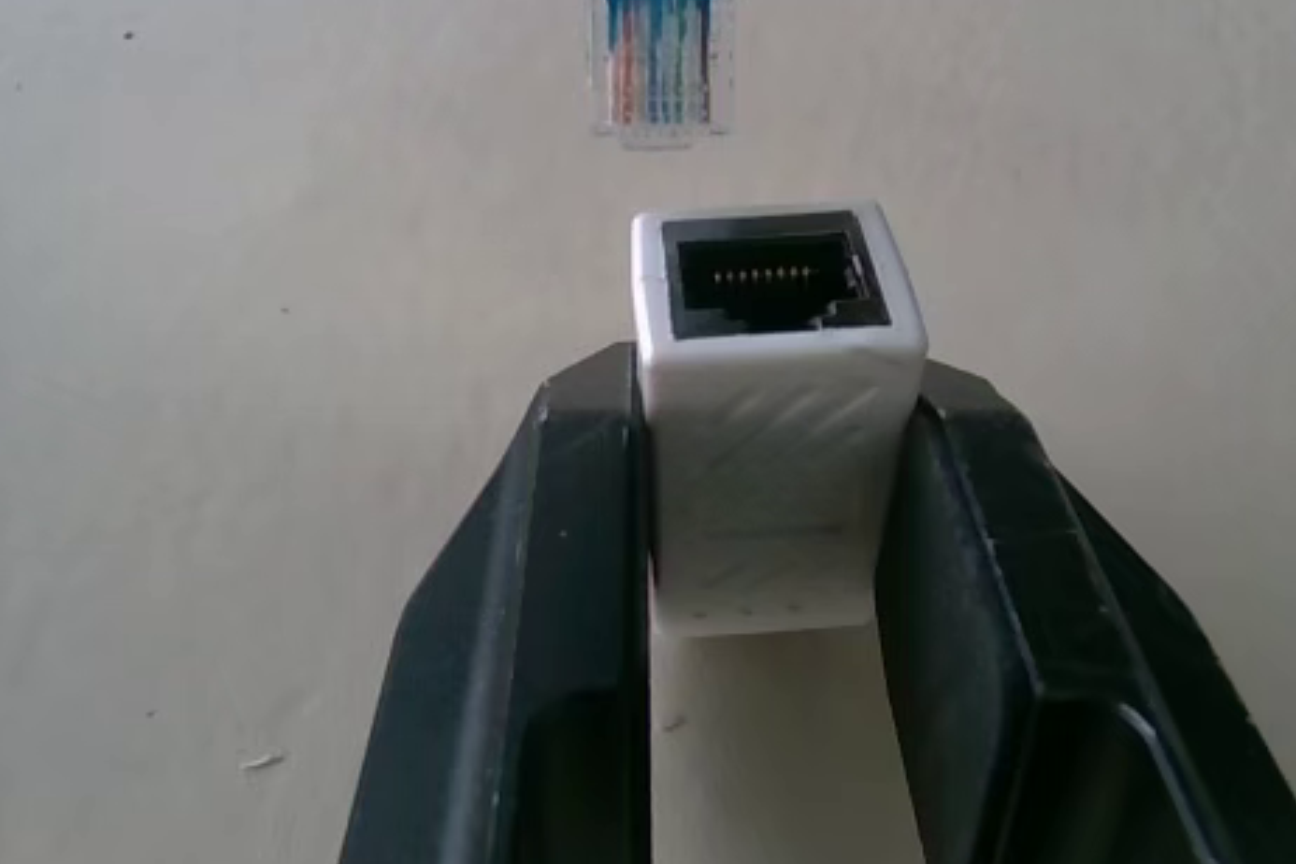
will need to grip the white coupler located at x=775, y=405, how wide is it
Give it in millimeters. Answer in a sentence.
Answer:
The real-world width of the white coupler located at x=775, y=405 is close to 19 mm.
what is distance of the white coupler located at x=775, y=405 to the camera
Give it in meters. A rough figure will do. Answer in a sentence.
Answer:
The white coupler located at x=775, y=405 lies at roughly 0.08 m from the camera.
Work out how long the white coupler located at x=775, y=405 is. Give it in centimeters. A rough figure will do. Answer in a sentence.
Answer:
Measured along its longest side, the white coupler located at x=775, y=405 is about 4 cm.
